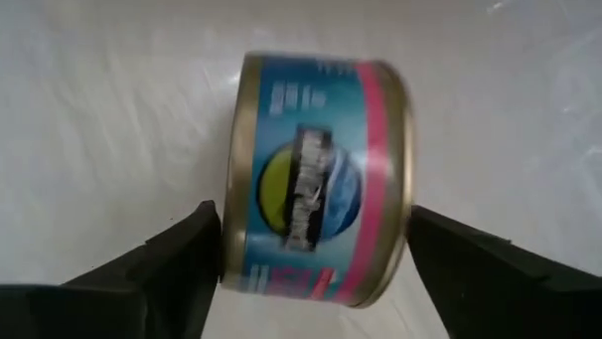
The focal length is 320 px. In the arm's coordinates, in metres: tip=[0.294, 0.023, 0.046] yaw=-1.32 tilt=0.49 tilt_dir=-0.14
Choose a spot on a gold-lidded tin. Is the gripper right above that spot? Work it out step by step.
Gold-lidded tin: at (318, 203)
Spot straight below the gripper: (319, 215)
Gap right in the picture ≈ -0.008 m
Gap up in the picture ≈ 0.005 m
Picture right, in the arm's axes = (cos(yaw), sin(yaw)) = (cos(-1.32), sin(-1.32)) = (0.248, -0.969)
Picture up, in the arm's axes = (-sin(yaw), cos(yaw)) = (0.969, 0.248)
Move = gap right * picture right + gap up * picture up = -0.008 * (0.248, -0.969) + 0.005 * (0.969, 0.248) = (0.003, 0.009) m
Target = tip + move = (0.294, 0.023) + (0.003, 0.009) = (0.297, 0.032) m
Distance to move = sqrt(0.003^2 + 0.009^2) = 0.009 m
Lined up (within 0.02 m)? 0.009 < 0.02, so yes
